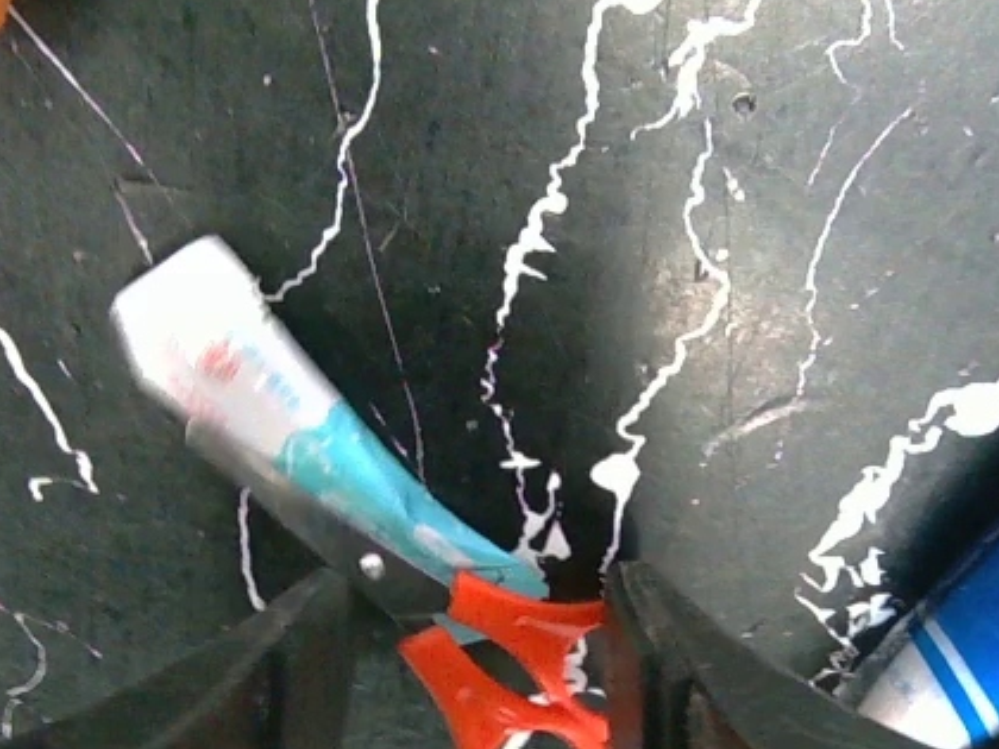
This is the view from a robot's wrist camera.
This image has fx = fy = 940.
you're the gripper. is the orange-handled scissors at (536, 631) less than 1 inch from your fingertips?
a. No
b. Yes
b
